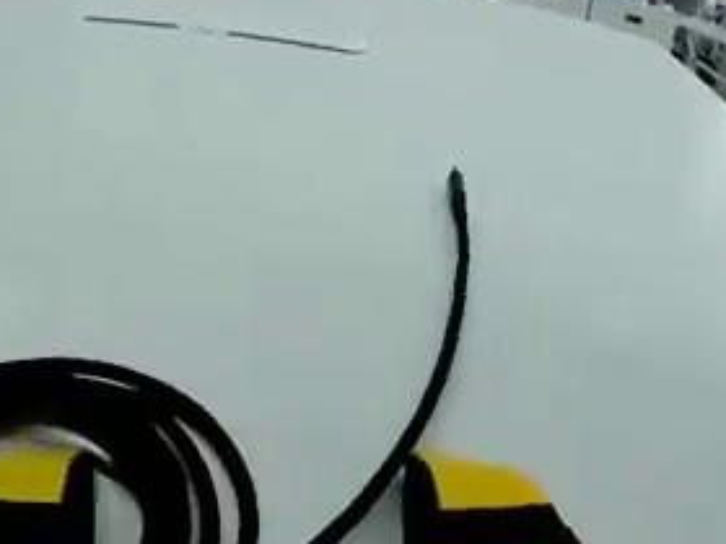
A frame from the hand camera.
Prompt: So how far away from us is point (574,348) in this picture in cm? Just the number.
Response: 18.0

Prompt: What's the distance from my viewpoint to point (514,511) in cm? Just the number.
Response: 8.9

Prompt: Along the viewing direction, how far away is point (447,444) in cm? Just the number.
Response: 14.2

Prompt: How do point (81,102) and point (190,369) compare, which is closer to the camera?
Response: point (190,369)

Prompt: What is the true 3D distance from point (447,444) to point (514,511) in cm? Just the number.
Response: 5.3

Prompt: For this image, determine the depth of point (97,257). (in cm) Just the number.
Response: 17.8

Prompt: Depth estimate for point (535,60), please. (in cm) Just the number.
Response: 53.1

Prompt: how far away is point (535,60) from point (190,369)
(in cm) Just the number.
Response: 51.2

